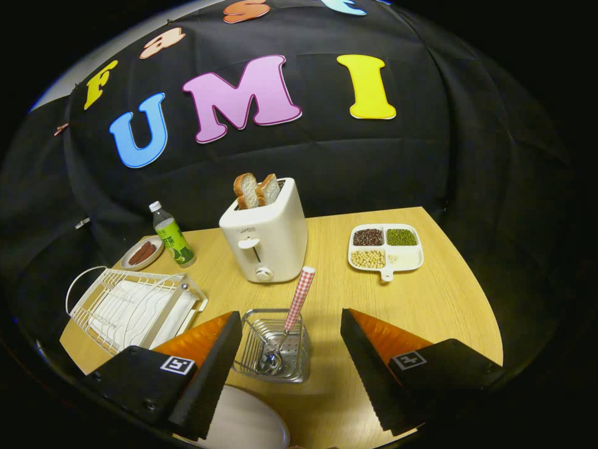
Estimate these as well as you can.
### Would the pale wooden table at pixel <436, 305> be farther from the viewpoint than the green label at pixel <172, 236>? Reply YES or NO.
NO

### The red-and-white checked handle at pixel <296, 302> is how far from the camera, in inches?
7.8 inches

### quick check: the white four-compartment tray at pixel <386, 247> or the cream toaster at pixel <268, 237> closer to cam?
the cream toaster

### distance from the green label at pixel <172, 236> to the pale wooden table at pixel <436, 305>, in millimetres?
583 millimetres

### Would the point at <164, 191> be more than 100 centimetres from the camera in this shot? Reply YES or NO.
NO

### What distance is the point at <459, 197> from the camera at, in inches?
23.8 inches

